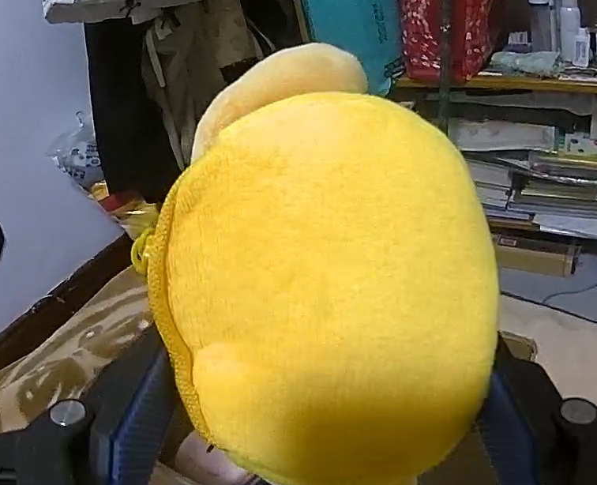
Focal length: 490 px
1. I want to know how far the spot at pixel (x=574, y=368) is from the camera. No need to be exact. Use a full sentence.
The spot at pixel (x=574, y=368) lies at roughly 35cm from the camera.
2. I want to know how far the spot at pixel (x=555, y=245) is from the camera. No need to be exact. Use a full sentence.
The spot at pixel (x=555, y=245) lies at roughly 98cm from the camera.
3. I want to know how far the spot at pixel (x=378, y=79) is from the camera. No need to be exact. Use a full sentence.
The spot at pixel (x=378, y=79) lies at roughly 92cm from the camera.
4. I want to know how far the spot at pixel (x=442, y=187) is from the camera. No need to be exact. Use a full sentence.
The spot at pixel (x=442, y=187) lies at roughly 9cm from the camera.
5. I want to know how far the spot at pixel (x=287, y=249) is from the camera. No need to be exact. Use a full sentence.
The spot at pixel (x=287, y=249) lies at roughly 9cm from the camera.
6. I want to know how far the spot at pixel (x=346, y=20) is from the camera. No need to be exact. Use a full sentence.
The spot at pixel (x=346, y=20) lies at roughly 84cm from the camera.
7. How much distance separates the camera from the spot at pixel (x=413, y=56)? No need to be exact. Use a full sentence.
Relative to the camera, the spot at pixel (x=413, y=56) sits at a depth of 89cm.
